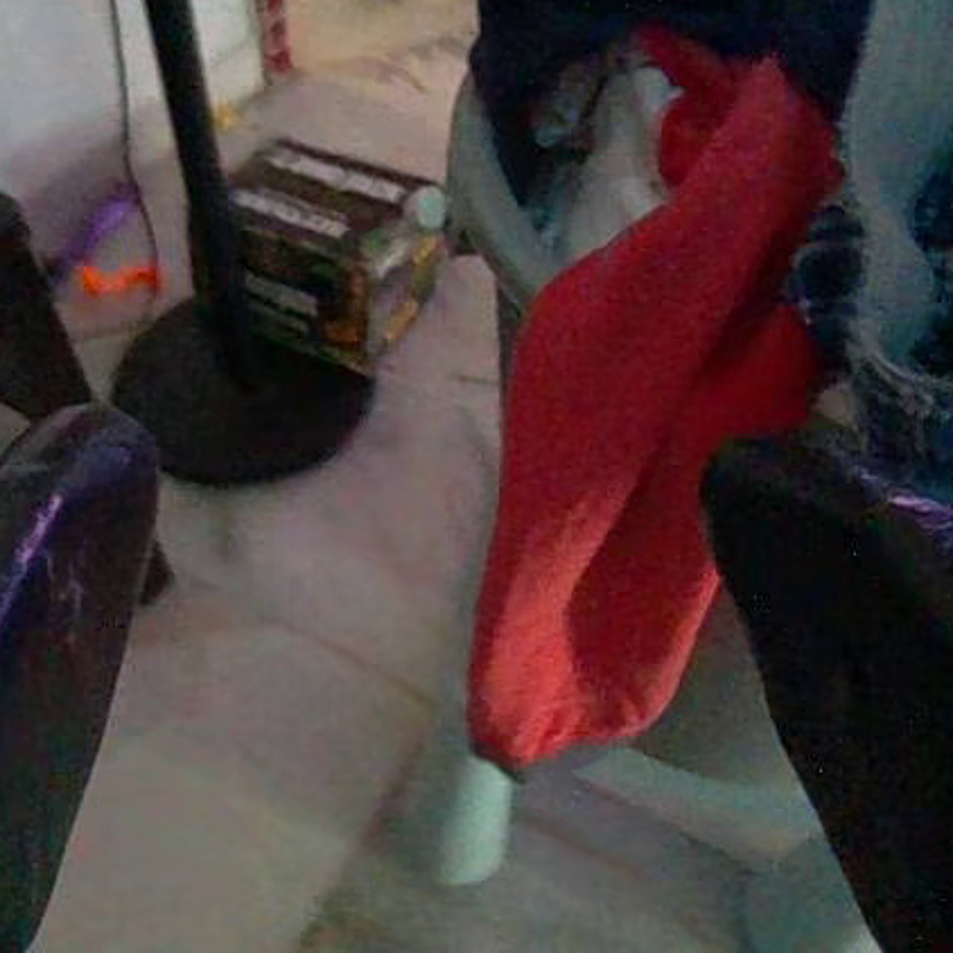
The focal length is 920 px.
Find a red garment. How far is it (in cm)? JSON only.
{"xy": [660, 353], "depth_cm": 22.4}
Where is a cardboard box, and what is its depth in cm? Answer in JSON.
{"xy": [339, 231], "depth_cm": 94.2}
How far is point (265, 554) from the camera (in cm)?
86.6
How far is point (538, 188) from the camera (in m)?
0.291
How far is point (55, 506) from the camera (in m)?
0.073
